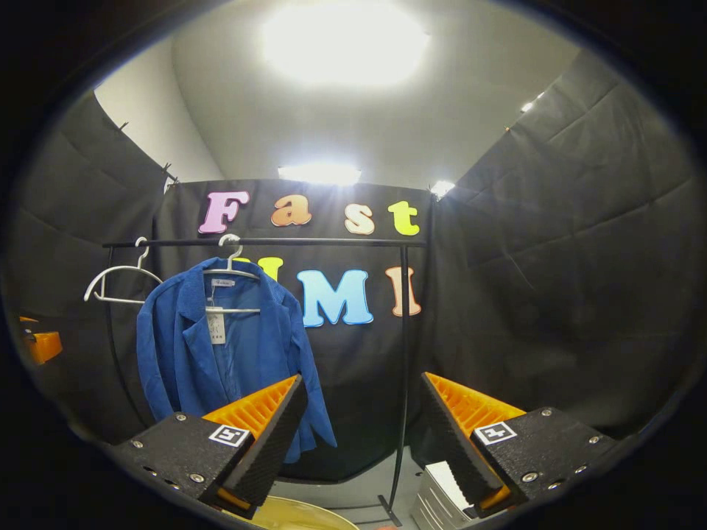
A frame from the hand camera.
depth to the surface at (325, 355) (inches): 40
estimated 3D distance, the surface at (472, 218) to the surface at (325, 355) (inches): 40
the surface at (334, 333) depth (inches): 42
